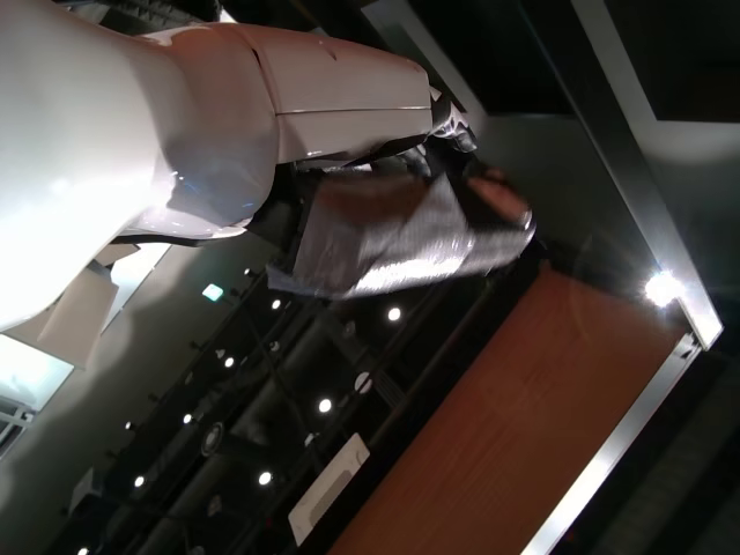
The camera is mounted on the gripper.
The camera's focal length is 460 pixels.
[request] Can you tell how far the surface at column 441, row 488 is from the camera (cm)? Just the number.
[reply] 67.6
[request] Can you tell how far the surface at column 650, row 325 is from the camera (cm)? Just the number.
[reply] 57.7
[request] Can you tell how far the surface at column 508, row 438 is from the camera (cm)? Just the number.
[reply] 64.7
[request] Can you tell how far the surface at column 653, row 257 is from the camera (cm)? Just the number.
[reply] 43.7
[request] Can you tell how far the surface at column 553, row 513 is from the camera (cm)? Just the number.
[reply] 54.7
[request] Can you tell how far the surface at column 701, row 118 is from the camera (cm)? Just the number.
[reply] 173.9
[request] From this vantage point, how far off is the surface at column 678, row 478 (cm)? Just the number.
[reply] 261.6
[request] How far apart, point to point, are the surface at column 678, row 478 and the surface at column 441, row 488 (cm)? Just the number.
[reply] 266.9
